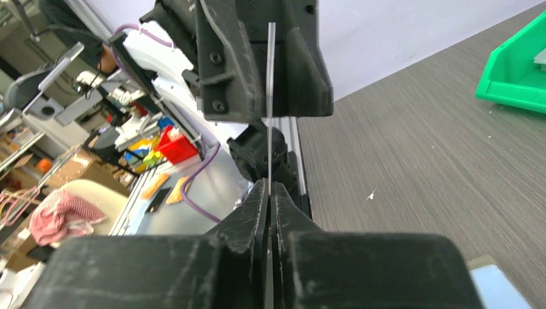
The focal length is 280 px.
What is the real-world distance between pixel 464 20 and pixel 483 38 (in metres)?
0.088

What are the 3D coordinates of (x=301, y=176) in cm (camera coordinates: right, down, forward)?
(5.3, 4.0, 54.7)

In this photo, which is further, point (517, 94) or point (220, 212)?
point (220, 212)

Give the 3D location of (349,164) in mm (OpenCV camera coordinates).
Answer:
(136, 16, 503)

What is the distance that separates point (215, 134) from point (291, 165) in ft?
0.585

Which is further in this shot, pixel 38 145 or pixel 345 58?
pixel 38 145

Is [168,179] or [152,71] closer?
[152,71]

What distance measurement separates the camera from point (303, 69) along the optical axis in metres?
0.148

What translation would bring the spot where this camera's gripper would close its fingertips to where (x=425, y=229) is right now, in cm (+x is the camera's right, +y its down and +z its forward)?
(19.6, 7.8, 20.3)

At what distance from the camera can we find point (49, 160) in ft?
11.750

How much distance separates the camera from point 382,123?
1.766 feet

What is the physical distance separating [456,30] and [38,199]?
12.830ft

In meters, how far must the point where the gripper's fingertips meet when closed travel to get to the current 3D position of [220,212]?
0.471

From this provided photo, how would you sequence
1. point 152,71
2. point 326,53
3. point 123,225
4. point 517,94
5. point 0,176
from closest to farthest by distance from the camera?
point 517,94 < point 152,71 < point 326,53 < point 123,225 < point 0,176

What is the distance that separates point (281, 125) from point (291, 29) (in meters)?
0.563

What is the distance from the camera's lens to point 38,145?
3566mm

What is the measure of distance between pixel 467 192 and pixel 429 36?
0.452 m

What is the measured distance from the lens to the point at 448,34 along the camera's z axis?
2.118 ft

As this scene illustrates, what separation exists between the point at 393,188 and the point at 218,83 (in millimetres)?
347

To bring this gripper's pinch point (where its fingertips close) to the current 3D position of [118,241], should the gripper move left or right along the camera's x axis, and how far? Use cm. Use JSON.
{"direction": "left", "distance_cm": 1.6}

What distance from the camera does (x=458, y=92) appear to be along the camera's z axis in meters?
0.494

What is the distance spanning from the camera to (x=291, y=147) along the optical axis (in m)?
0.633

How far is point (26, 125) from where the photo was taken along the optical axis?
11.465 ft

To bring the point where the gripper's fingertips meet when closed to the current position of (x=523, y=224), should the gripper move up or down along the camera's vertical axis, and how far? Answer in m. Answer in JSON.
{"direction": "down", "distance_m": 0.060}

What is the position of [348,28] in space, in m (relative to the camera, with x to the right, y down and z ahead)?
(0.172, -0.295, 0.643)

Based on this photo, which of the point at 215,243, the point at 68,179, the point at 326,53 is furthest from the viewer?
the point at 68,179

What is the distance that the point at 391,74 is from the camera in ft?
2.104
